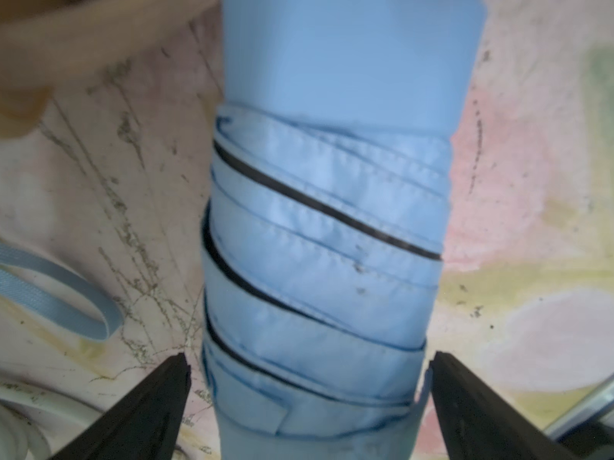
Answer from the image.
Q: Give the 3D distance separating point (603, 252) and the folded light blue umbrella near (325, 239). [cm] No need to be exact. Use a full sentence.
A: In the real scene, point (603, 252) and the folded light blue umbrella near (325, 239) are separated by 11 cm, point to point.
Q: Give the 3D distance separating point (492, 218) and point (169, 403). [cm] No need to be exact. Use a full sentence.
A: In the real scene, point (492, 218) and point (169, 403) are separated by 12 cm, point to point.
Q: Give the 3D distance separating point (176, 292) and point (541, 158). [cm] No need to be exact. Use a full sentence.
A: In the real scene, point (176, 292) and point (541, 158) are separated by 14 cm, point to point.
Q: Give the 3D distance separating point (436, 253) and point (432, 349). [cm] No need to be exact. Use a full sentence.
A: In the real scene, point (436, 253) and point (432, 349) are separated by 8 cm, point to point.
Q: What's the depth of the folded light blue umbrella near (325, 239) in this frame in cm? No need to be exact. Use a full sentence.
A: The folded light blue umbrella near (325, 239) appears at a camera distance of 6 cm.
